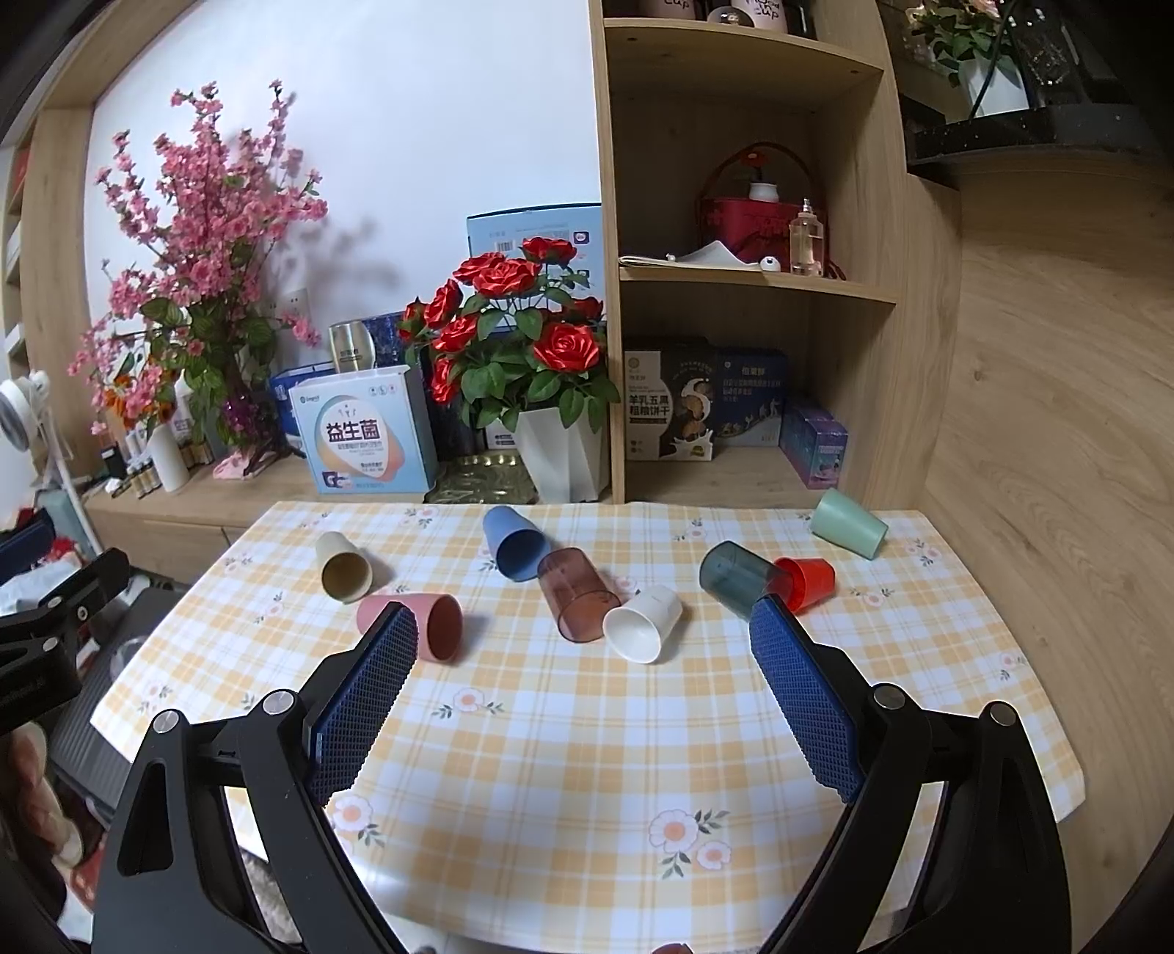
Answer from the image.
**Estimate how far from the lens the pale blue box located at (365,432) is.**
That's 78.4 cm.

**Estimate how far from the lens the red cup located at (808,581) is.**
That's 44.2 cm.

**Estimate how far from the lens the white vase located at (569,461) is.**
That's 70.0 cm.

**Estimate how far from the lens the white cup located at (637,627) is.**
That's 44.5 cm.

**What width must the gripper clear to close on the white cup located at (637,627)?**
Approximately 5.7 cm.

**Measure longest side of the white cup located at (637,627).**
It comes to about 8.4 cm.

